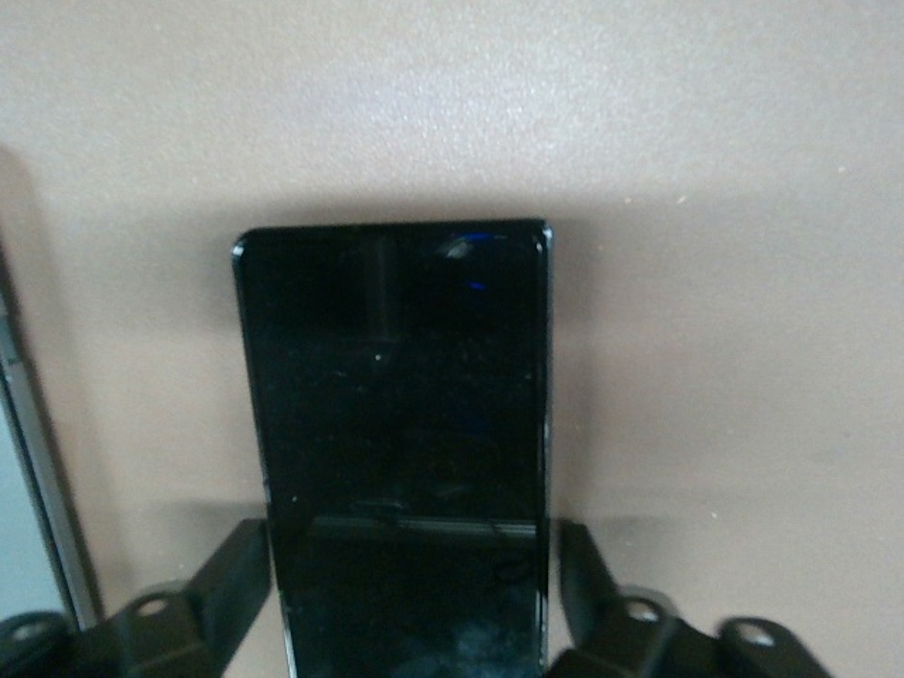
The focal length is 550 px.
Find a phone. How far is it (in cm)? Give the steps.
Location: (397, 338)
Opposite edges: (260, 448), (547, 448)
Span in pixels = 547 - 260 = 287 px
Actual span ≈ 6.7 cm
Distance from the camera = focal length * actual span / span in pixels = 550 * 6.7 / 287 = 12.8 cm
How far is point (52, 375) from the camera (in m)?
0.147
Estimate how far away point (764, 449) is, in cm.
14.0
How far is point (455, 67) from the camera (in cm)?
12.0
